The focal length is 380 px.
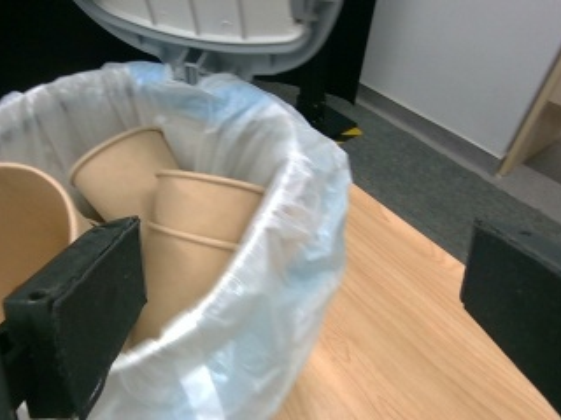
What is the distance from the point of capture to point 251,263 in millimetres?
154

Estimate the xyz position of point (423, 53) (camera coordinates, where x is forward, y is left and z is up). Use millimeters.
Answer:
(1488, -553, 609)

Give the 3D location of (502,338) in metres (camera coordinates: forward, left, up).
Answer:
(0.084, -0.048, -0.028)

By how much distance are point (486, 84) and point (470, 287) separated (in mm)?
1511

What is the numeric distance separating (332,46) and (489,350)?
1329 millimetres

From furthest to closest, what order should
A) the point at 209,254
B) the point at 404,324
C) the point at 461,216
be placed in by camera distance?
the point at 461,216 → the point at 404,324 → the point at 209,254

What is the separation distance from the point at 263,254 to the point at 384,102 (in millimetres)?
1747

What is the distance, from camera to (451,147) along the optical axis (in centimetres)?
158.6

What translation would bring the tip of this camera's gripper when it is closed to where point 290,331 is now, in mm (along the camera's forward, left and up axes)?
(66, 1, -51)

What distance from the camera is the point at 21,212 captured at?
0.18 meters

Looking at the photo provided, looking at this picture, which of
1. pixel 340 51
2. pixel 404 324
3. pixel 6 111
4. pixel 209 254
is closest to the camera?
pixel 209 254

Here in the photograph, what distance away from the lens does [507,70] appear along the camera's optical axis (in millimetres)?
1284

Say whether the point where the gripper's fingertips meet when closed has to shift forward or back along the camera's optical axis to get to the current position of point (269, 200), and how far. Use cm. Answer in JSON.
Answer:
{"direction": "forward", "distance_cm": 6.3}

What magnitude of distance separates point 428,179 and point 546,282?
4.903 feet

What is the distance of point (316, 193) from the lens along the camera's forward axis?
0.660 ft

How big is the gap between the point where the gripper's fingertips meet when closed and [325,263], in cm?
9.8

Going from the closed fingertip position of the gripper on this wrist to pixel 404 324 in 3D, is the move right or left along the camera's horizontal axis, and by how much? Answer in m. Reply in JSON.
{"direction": "right", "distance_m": 0.121}

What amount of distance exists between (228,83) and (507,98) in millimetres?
1395

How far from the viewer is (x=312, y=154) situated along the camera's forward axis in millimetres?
209

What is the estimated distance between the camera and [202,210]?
0.628 feet

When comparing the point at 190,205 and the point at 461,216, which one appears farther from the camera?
the point at 461,216

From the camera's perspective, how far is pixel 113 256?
77 mm

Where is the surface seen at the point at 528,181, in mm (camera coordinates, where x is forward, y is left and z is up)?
(1464, -939, 110)

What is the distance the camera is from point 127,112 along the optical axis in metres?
0.28

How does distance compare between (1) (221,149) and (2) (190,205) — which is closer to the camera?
(2) (190,205)

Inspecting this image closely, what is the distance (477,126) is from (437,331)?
1.31m
